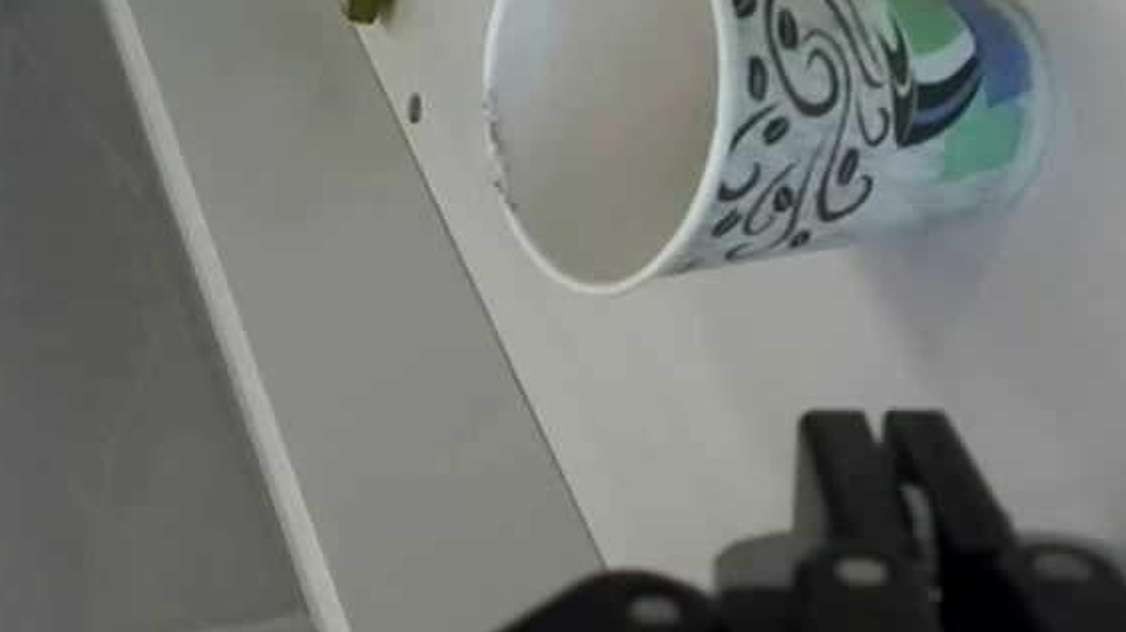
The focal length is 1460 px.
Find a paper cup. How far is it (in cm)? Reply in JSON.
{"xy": [766, 96], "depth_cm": 28.2}
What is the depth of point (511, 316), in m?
0.55
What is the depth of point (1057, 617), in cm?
12.0
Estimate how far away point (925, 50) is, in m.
0.32
